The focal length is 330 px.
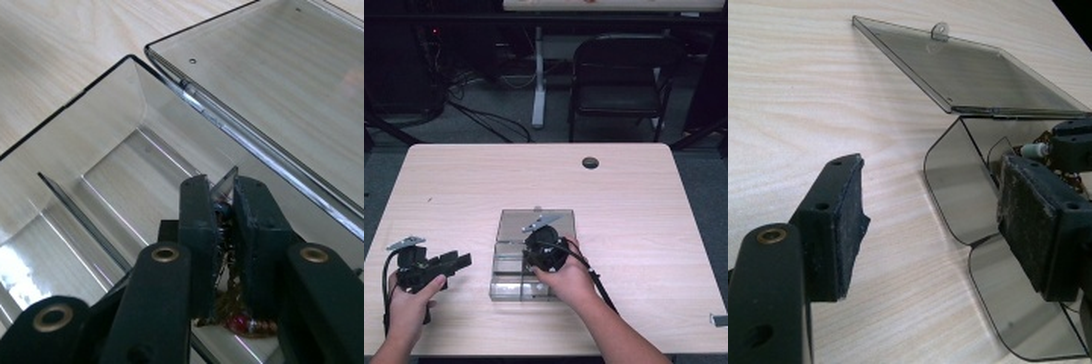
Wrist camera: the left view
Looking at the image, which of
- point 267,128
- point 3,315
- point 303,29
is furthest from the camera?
point 303,29

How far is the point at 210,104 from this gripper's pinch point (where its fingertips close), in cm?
3.7

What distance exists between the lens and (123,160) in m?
0.168

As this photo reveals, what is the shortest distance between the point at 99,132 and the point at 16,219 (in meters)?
0.055

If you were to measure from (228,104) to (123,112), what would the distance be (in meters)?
0.056

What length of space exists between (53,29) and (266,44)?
13.3cm

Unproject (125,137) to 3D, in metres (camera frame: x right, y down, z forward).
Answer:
(-0.029, -0.023, 0.172)

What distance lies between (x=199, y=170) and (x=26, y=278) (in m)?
0.093

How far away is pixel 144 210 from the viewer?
15.6 centimetres

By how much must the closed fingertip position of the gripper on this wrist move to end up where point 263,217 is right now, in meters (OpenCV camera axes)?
(0.005, 0.001, -0.043)

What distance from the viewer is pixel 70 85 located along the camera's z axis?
19.1 centimetres

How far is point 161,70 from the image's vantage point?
5.18 inches

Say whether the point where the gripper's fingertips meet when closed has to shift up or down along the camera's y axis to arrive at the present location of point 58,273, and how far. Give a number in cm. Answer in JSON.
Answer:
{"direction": "down", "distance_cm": 3.5}

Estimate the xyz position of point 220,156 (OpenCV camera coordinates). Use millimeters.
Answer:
(19, -12, 163)

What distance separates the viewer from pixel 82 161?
16.1 cm

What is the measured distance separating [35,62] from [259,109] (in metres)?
0.137

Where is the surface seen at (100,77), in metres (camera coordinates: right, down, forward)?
(-0.032, -0.042, 0.133)

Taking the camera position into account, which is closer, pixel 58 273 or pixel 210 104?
pixel 210 104

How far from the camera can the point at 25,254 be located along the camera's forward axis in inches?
6.06

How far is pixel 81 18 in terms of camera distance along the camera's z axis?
212 mm

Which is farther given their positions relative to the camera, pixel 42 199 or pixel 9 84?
pixel 9 84

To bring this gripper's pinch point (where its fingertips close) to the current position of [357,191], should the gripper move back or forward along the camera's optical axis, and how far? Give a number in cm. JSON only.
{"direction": "forward", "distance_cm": 3.8}

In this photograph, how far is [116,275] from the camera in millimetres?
146

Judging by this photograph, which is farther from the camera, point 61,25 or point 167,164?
point 61,25

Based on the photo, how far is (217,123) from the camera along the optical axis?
12.0cm

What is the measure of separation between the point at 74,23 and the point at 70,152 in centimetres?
10.9

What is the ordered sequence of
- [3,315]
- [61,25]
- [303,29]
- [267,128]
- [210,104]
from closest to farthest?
[210,104] < [3,315] < [267,128] < [303,29] < [61,25]
